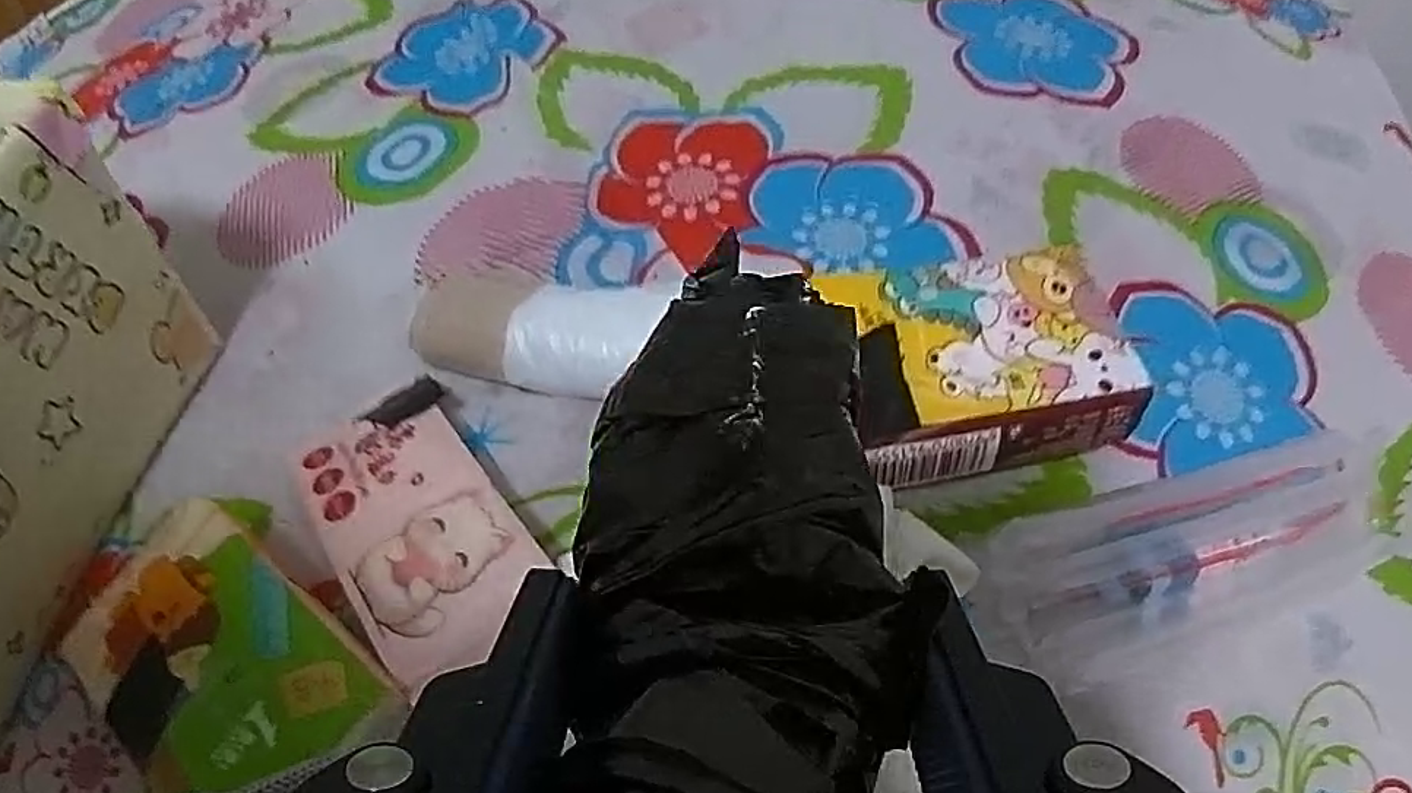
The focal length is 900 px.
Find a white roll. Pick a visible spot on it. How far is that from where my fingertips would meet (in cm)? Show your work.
Where the fingertips would meet: pixel (741, 616), depth: about 12.9 cm
White roll: pixel (538, 333), depth: about 21.2 cm
Ahead = object depth - fingertip depth = 21.2 - 12.9 = 8.3 cm
Right of the fingertips: about -4.8 cm
Down from the fingertips: about -4.5 cm
Total distance = sqrt(ahead^2 + right^2 + down^2) = sqrt(8.3^2 + (-4.8)^2 + (-4.5)^2) = 10.6 cm
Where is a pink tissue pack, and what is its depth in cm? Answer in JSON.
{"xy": [414, 538], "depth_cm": 18.4}
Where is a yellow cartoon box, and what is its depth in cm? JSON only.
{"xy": [1020, 348], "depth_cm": 19.7}
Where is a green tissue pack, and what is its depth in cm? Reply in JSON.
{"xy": [231, 654], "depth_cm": 15.1}
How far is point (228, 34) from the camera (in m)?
0.354
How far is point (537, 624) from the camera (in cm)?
10.3
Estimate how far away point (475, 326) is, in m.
0.217
